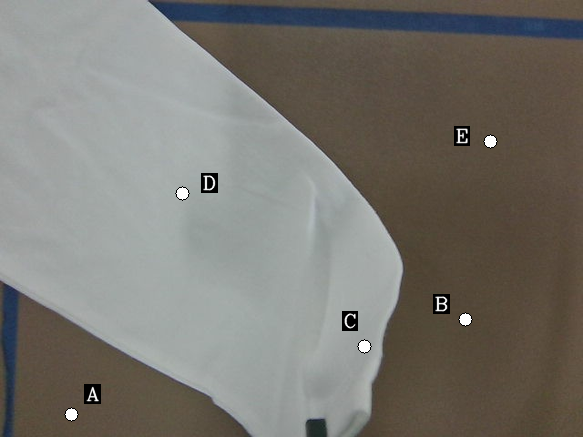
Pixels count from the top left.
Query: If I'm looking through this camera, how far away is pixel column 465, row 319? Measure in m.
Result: approximately 0.224 m
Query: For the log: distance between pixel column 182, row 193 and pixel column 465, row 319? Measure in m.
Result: approximately 0.167 m
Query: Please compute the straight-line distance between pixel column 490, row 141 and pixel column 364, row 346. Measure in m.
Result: approximately 0.126 m
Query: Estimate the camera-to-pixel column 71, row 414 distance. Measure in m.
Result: approximately 0.239 m
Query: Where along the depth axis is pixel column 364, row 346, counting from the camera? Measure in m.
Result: approximately 0.213 m
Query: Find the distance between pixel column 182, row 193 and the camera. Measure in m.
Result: approximately 0.232 m
